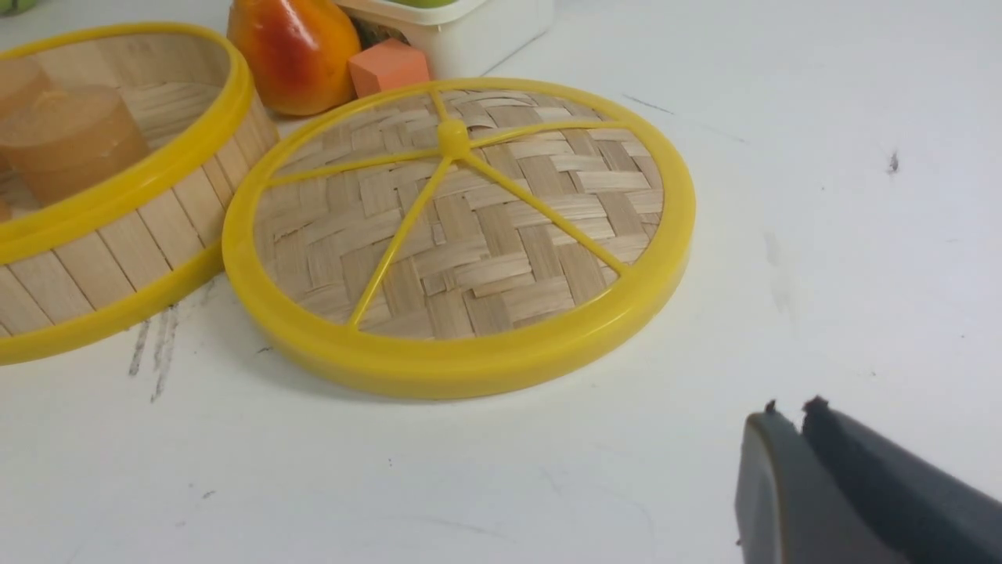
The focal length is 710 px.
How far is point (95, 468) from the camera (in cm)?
29.1
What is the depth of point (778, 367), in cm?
27.2
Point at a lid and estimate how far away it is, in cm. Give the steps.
Position in the image: (463, 234)
Edge pixels: (229, 277), (695, 199)
Span in the image = √((695 − 229)² + (277 − 199)²) = 472 px
Actual span ≈ 20.9 cm
Depth = focal length × actual span ÷ span in the image = 710 × 20.9 ÷ 472 = 31.4 cm
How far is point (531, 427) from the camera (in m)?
0.271
